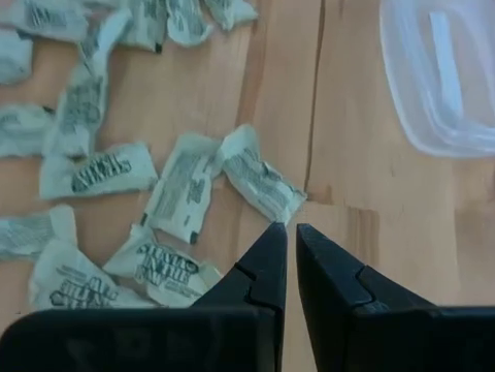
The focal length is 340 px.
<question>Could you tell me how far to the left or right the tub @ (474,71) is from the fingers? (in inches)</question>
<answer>The TCP must translate sideways to align with the tub @ (474,71), by 5.0 in right.</answer>
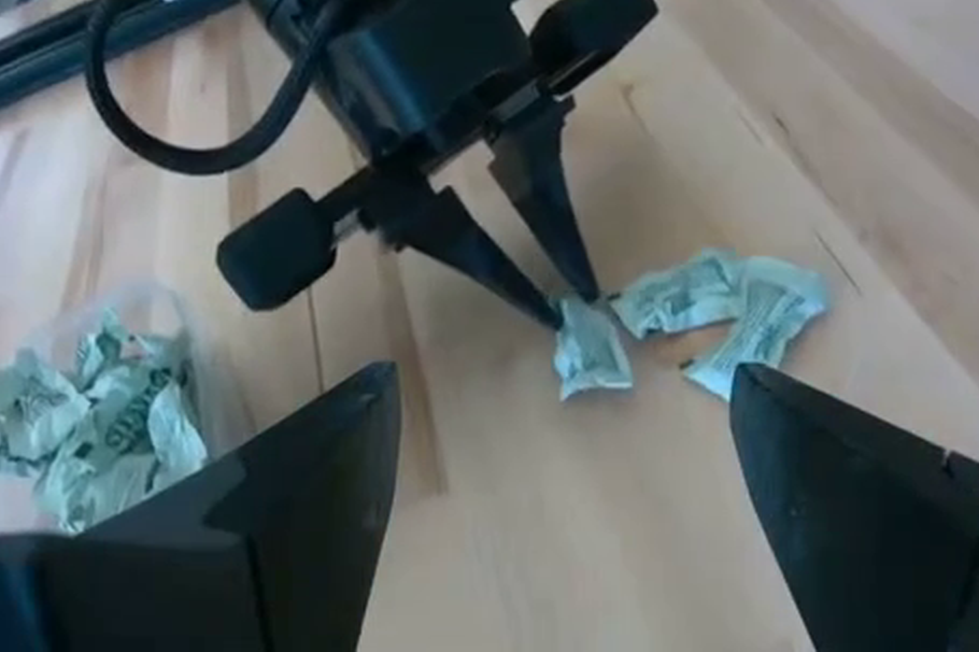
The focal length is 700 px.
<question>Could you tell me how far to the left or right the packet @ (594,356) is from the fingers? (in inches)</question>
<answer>The TCP must translate sideways to align with the packet @ (594,356), by 0.9 in right.</answer>
